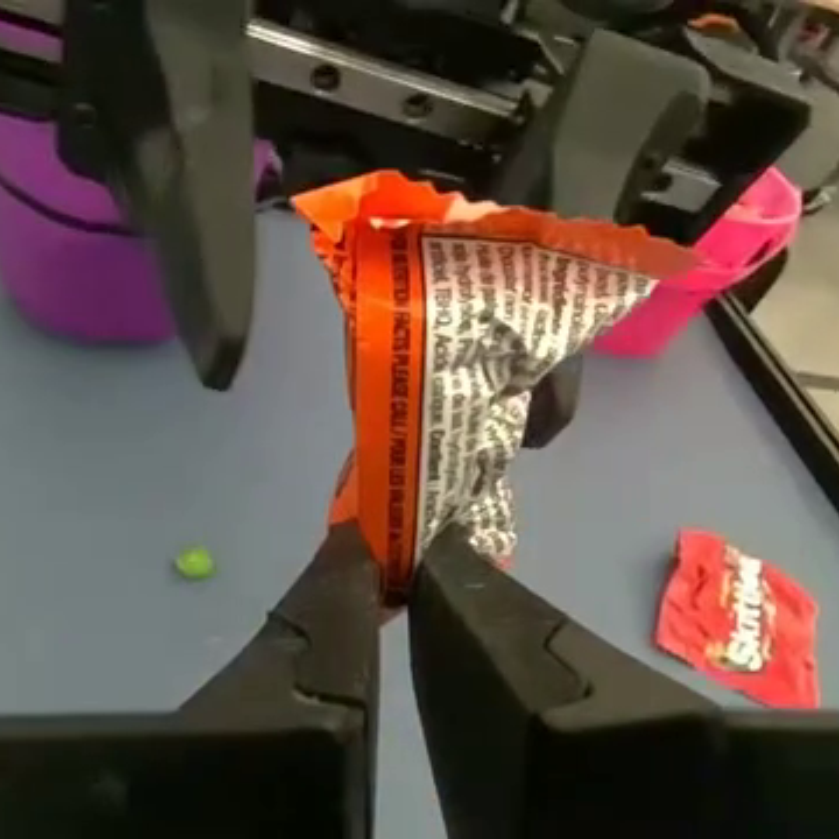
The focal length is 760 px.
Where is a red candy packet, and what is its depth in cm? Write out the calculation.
Location: (737, 618)
Endpoints: (669, 582), (814, 661)
Size in pixels = √((814 - 669)² + (661 - 582)²) = 165 px
True size ≈ 7.4 cm
Distance = focal length × true size / size in pixels = 760 × 7.4 / 165 = 34.1 cm
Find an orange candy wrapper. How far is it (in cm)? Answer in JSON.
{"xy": [483, 287], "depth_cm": 9.5}
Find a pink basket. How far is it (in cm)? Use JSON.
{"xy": [746, 236], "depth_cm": 42.2}
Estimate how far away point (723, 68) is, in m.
0.147
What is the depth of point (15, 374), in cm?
35.3
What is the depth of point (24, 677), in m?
0.259
